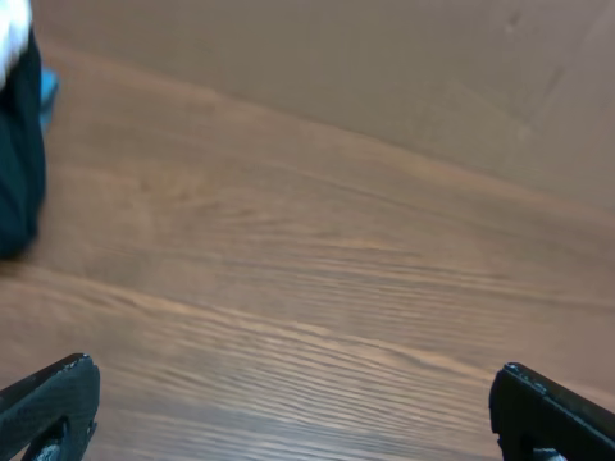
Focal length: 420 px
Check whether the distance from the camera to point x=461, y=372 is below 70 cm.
yes
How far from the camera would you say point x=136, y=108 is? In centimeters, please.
45.6 cm
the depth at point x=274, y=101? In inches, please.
22.7 in
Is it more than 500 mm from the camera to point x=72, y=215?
no
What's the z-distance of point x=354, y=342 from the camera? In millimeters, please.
297 mm
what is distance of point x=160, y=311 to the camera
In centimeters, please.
26.3 cm
